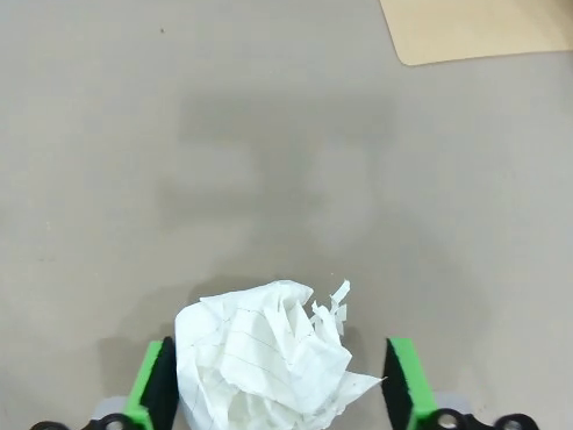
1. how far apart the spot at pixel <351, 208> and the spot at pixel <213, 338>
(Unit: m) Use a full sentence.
The segment joining the spot at pixel <351, 208> and the spot at pixel <213, 338> has a length of 0.071 m.
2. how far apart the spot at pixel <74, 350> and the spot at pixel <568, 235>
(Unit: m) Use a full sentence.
The segment joining the spot at pixel <74, 350> and the spot at pixel <568, 235> has a length of 0.218 m.
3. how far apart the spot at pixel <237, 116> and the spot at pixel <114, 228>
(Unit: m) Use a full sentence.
The segment joining the spot at pixel <237, 116> and the spot at pixel <114, 228> has a length of 0.062 m.
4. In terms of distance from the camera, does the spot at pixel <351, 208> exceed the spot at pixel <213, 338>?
yes
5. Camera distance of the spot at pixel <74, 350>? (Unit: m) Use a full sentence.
In this image, the depth of the spot at pixel <74, 350> is roughly 0.152 m.
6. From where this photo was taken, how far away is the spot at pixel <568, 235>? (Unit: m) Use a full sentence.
The camera is separated from the spot at pixel <568, 235> by 0.160 m.
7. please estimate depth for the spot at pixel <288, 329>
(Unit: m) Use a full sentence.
The estimated depth of the spot at pixel <288, 329> from the camera is 0.115 m.
